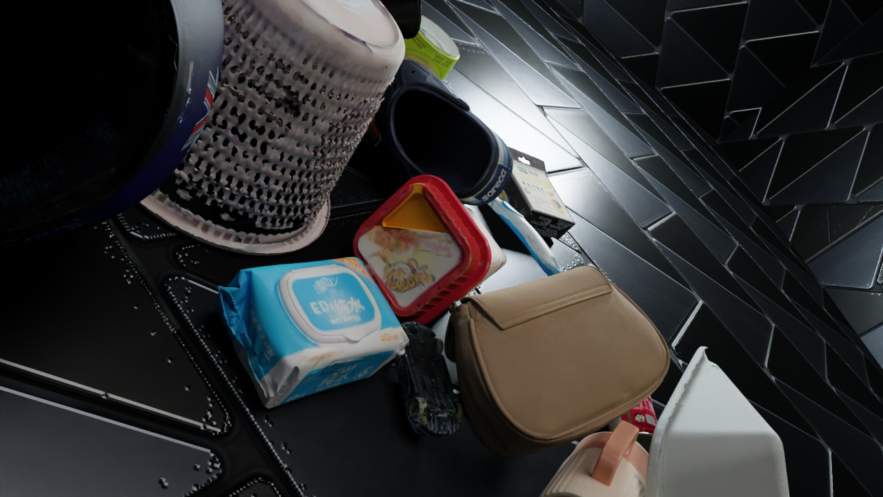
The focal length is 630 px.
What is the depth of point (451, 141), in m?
0.658
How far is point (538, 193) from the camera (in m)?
0.917
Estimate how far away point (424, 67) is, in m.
0.787
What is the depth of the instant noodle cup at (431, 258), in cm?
61.8
